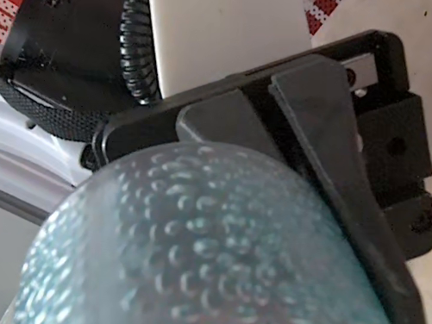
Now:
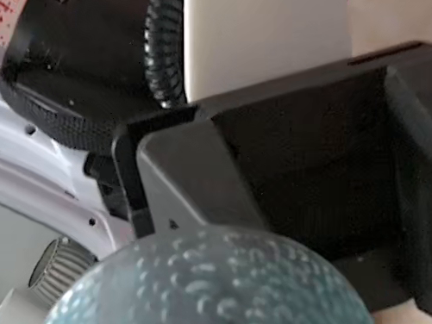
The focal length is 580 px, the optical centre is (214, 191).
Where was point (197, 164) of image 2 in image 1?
moved
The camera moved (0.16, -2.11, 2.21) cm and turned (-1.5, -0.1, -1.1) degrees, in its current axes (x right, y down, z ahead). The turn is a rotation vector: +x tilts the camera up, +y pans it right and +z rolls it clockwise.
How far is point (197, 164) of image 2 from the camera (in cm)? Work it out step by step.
In image 1: it moved, so can't triangulate
Estimated depth ≈ 13.5 cm
